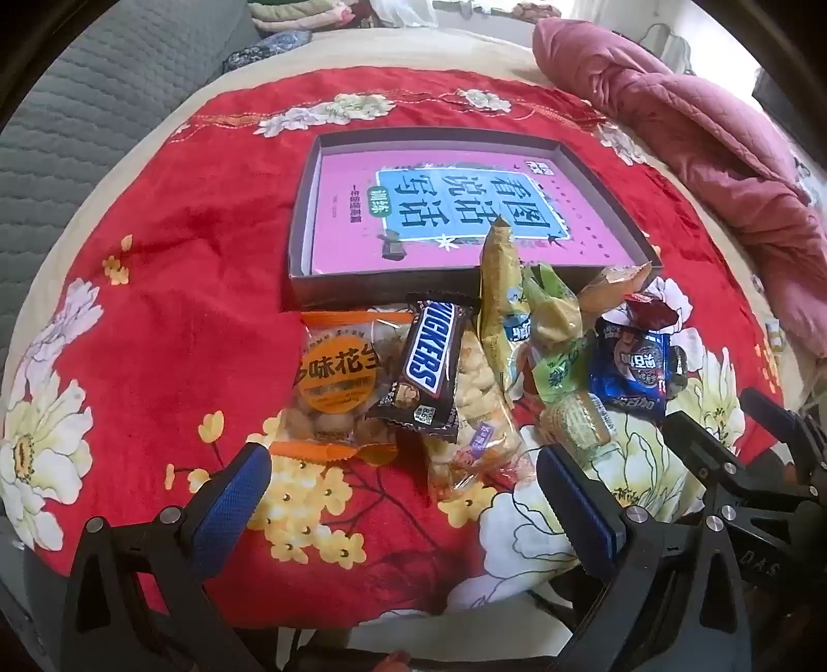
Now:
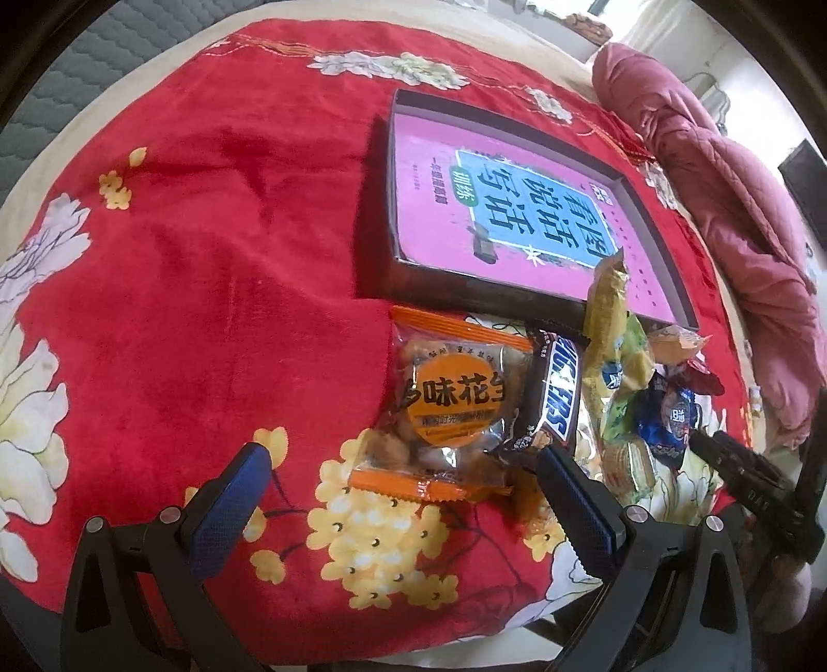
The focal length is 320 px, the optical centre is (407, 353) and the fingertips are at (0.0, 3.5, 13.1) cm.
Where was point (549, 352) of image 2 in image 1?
[421, 317]
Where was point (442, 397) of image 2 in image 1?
[322, 371]
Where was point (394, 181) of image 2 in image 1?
[309, 217]
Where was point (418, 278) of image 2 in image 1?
[320, 287]
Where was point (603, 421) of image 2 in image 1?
[506, 374]
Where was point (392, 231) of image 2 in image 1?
[289, 258]
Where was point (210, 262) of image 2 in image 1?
[180, 311]
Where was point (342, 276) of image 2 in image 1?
[270, 300]
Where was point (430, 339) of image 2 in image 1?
[322, 330]
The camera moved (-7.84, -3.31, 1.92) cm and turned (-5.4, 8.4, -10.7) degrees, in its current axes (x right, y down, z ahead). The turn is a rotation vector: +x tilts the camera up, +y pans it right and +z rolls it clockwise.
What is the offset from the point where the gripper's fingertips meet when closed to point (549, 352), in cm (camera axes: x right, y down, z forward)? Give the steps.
In image 1: (421, 317)
Lens distortion: small
Without the rotation = (421, 317) rotated by (5.4, -8.4, 10.7) degrees = (383, 285)
Shift in x = 383 - 549 = -166 px
Pixels from centre = 383 - 407 = -24 px
Depth = (focal length × move right - pixels from centre × move ahead) / shift = (320 × (-7.84) - (-24) × 1.92) / (-166) = (-2508.8 - (-46.08)) / (-166) = -2462.72 / (-166) = 14.8 cm
Right of the camera ≈ 7.1 cm
Down from the camera ≈ -0.1 cm
From the fingertips = (right, down, depth) - fingertips = (7.1, -0.1, 14.8) - (0.0, 3.5, 13.1) = (7.1, -3.6, 1.7) cm
Would closing now pinch that exact spot? no
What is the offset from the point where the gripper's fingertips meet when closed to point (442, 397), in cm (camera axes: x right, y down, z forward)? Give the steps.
In image 1: (322, 371)
Lens distortion: small
Without the rotation = (322, 371) rotated by (5.4, -8.4, 10.7) degrees = (270, 320)
Shift in x = 270 - 442 = -172 px
Pixels from centre = 270 - 407 = -137 px
Depth = (focal length × move right - pixels from centre × move ahead) / shift = (320 × (-7.84) - (-137) × 1.92) / (-172) = (-2508.8 - (-263.04)) / (-172) = -2245.76 / (-172) = 13.1 cm
Right of the camera = (x - centre x) × depth / focal length = (442 - 407) × 13.1 / 320 = 1.4 cm
Down from the camera = (y - centre y) × depth / focal length = (397 - 353) × 13.1 / 320 = 1.8 cm
From the fingertips = (right, down, depth) - fingertips = (1.4, 1.8, 13.1) - (0.0, 3.5, 13.1) = (1.4, -1.7, 0.0) cm
Would closing now pinch that exact spot? maybe
